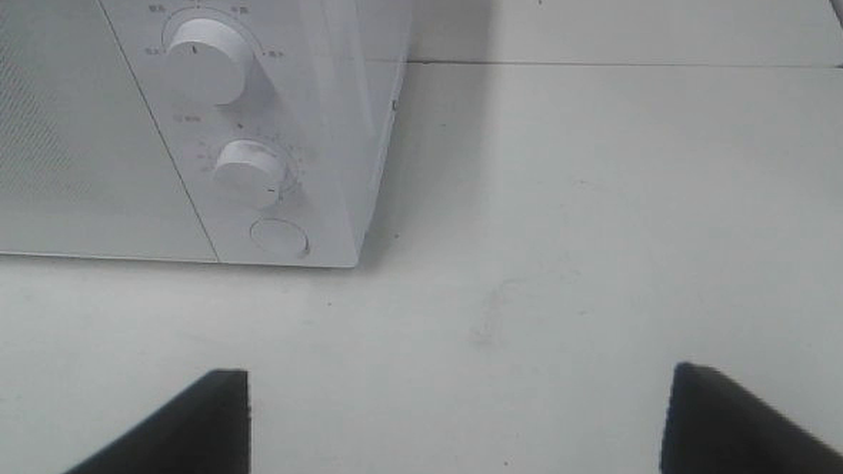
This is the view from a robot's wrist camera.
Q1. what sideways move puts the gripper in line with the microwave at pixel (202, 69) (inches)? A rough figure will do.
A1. 4 in left.

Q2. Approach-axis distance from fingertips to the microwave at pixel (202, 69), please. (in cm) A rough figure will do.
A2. Around 23 cm.

